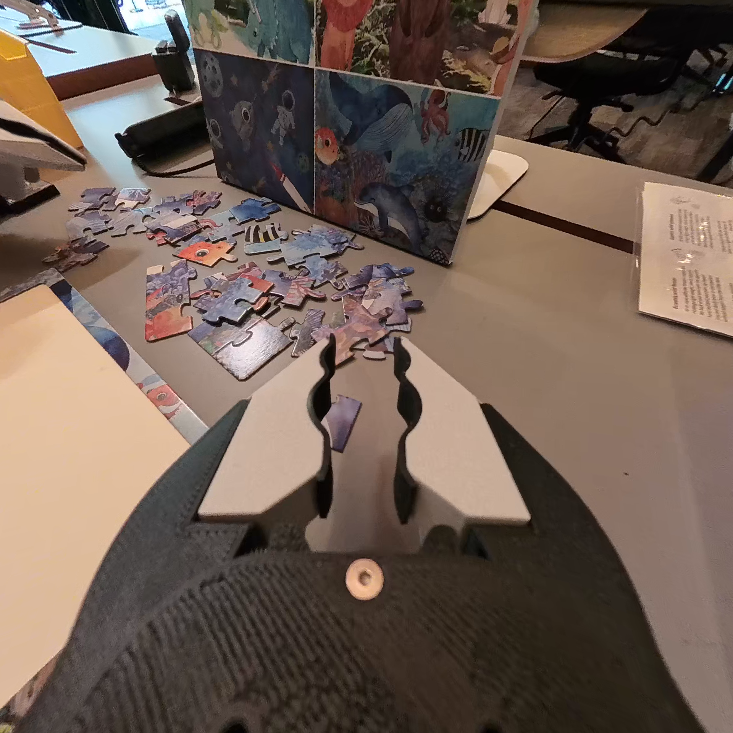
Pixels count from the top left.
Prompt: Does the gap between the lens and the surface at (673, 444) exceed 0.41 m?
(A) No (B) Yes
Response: (A)

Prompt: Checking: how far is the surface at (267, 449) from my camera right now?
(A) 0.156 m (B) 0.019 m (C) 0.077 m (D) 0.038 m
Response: (C)

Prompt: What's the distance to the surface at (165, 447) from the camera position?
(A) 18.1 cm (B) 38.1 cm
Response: (A)

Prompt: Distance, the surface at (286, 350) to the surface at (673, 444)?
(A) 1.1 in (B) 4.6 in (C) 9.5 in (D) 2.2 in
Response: (C)

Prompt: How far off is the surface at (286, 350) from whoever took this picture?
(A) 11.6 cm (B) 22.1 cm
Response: (B)

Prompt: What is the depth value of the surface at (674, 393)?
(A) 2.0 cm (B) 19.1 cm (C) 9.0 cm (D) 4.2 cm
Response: (B)

